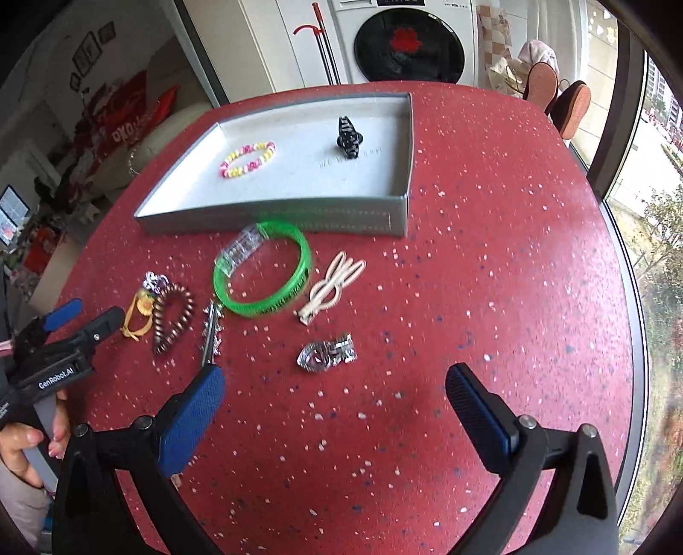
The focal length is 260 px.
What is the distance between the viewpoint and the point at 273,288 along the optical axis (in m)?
0.179

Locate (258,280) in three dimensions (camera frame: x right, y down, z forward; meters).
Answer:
(-0.055, -0.008, 0.186)

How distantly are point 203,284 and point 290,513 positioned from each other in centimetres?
17.9

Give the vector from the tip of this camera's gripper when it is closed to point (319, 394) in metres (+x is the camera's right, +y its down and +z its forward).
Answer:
(-0.009, 0.020, 0.009)

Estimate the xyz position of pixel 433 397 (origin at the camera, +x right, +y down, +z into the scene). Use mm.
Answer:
(52, 56, 123)

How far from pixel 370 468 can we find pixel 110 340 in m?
0.268

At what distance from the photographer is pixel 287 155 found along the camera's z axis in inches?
10.23

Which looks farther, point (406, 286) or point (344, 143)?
point (344, 143)

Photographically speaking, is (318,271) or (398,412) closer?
(398,412)

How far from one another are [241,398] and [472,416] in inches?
5.01

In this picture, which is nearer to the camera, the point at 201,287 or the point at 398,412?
the point at 398,412

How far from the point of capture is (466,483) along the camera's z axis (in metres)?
0.095

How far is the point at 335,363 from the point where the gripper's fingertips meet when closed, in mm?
12

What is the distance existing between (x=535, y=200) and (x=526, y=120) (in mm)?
204

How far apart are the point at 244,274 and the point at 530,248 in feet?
0.710

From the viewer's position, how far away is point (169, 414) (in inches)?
2.66

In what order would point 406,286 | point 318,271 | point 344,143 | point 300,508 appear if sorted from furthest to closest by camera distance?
point 344,143 → point 318,271 → point 406,286 → point 300,508

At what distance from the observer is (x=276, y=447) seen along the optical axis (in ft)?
0.414

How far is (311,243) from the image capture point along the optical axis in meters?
0.192

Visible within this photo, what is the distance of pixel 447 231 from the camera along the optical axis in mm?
173

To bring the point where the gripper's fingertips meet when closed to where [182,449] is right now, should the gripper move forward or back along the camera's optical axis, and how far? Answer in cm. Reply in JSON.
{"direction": "back", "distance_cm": 6.5}

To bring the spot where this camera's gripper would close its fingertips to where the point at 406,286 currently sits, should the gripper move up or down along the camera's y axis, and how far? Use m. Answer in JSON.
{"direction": "up", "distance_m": 0.040}

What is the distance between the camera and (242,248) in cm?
19.1

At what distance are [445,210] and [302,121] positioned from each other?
244 mm

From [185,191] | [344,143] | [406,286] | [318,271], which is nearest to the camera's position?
[406,286]

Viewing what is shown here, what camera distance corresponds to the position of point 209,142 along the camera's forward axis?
0.316 meters

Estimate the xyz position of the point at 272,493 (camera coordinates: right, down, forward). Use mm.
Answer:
(-34, 113, 112)
